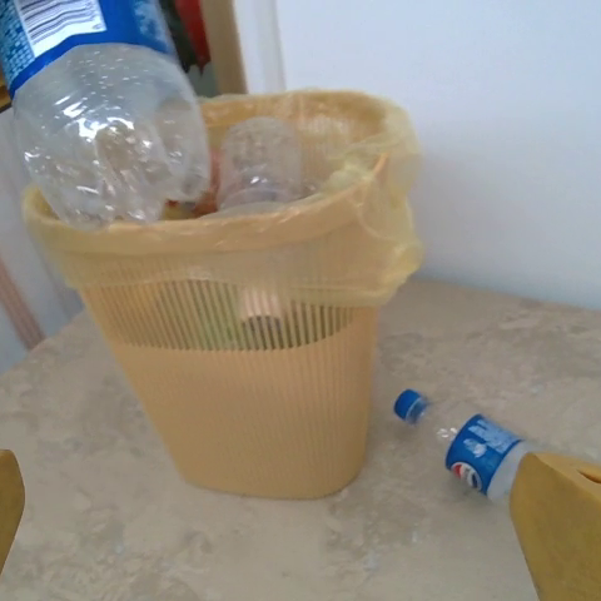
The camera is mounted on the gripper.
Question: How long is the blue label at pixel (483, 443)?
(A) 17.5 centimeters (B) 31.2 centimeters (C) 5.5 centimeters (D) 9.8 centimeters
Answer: (C)

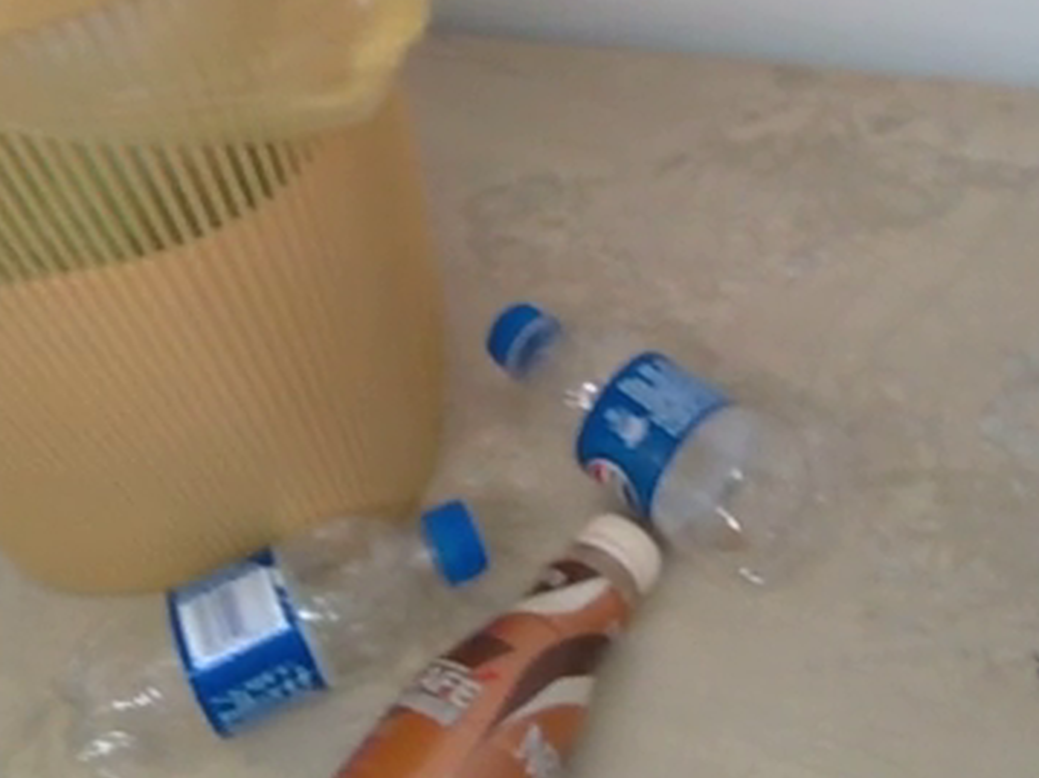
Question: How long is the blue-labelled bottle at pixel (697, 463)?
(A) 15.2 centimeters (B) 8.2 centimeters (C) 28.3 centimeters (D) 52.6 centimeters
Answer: (A)

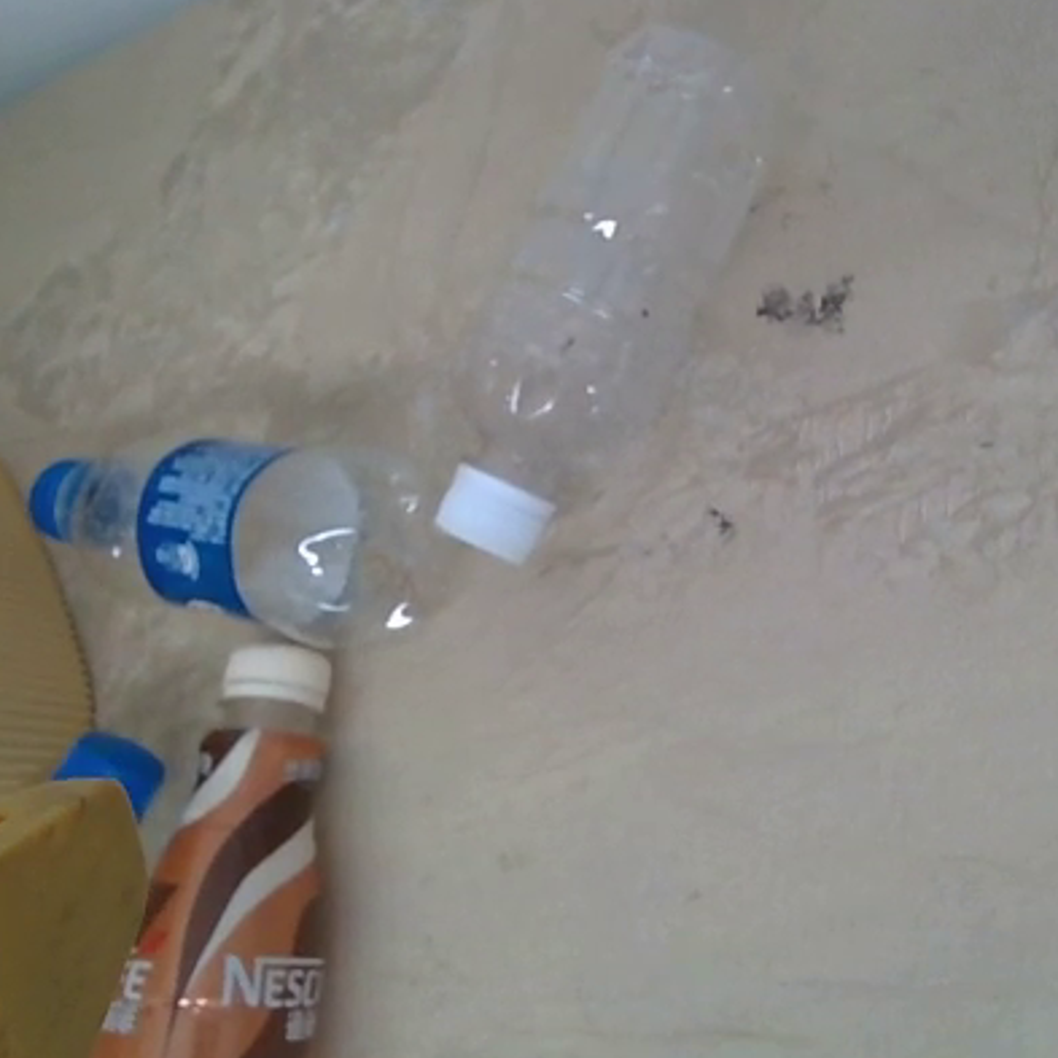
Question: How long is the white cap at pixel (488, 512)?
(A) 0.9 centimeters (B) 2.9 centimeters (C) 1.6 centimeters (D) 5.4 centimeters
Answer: (B)

